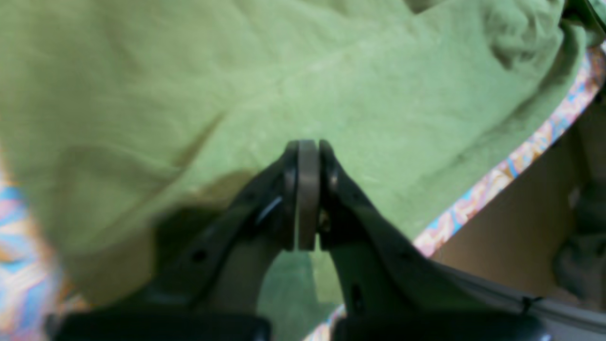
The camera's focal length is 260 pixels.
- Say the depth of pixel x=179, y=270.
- Roughly 6.0 centimeters from the viewpoint.
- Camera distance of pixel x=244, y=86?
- Close to 15.0 centimeters.
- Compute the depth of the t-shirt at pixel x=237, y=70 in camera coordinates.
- Its depth is about 15.0 centimeters.
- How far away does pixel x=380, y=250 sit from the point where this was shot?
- Roughly 6.4 centimeters.
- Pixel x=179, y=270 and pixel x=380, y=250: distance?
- ~4.8 centimeters
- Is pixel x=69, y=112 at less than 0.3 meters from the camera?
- Yes.
